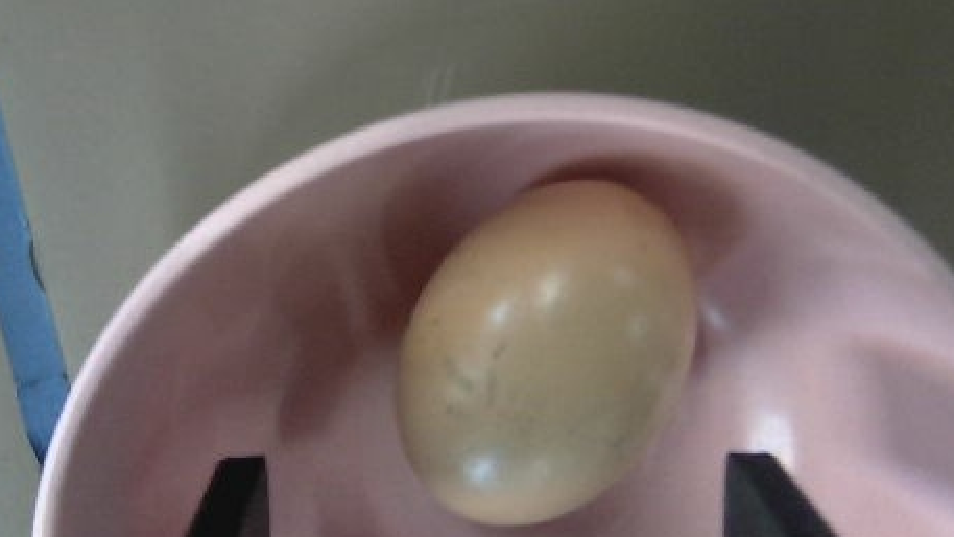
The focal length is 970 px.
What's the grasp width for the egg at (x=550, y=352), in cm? The egg at (x=550, y=352) has a width of 5.6 centimeters.
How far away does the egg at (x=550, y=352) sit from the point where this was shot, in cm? Seen from the camera, the egg at (x=550, y=352) lies at a depth of 14.6 centimeters.
